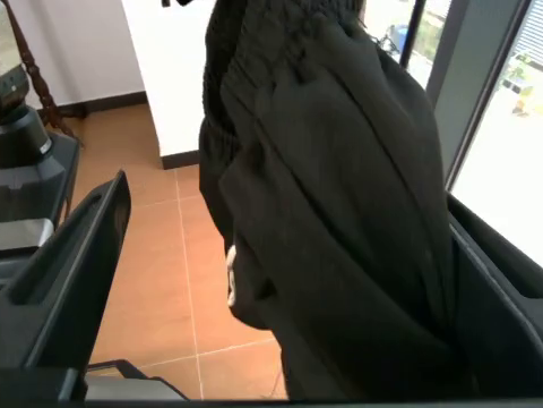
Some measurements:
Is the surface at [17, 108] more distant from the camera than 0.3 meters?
Yes.
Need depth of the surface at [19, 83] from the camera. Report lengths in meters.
0.474 meters, roughly.
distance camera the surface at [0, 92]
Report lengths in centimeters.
44.4 centimeters, roughly.
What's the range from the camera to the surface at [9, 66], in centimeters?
Approximately 43.9 centimeters.
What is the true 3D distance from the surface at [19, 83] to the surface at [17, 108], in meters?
Close to 0.038 meters.
